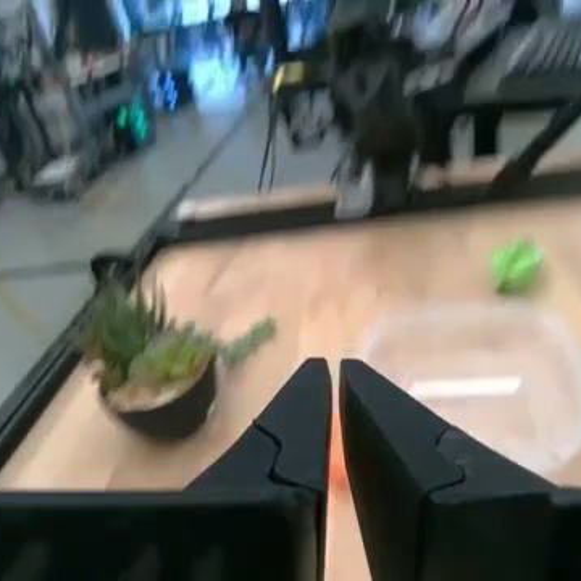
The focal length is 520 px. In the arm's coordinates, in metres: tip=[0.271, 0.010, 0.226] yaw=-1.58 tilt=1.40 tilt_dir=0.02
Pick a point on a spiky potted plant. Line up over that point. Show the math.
Spiky potted plant: pixel (158, 357)
Spot straight below the gripper: below the picture
Error right in the picture ~ -0.153 m
Error up in the picture ~ 0.262 m
Picture right, in the arm's axes = (cos(yaw), sin(yaw)) = (cos(-1.58), sin(-1.58)) = (-0.009, -1.000)
Picture up, in the arm's axes = (-sin(yaw), cos(yaw)) = (1.000, -0.009)
Move = error right * picture right + error up * picture up = -0.153 * (-0.009, -1.000) + 0.262 * (1.000, -0.009) = (0.263, 0.151) m
Goal = tip + move = (0.271, 0.010) + (0.263, 0.151) = (0.534, 0.161) m
Distance to move = sqrt(0.263**2 + 0.151**2) = 0.303 m
Lined up already (within 0.02 m)? 0.303 >= 0.02, so no
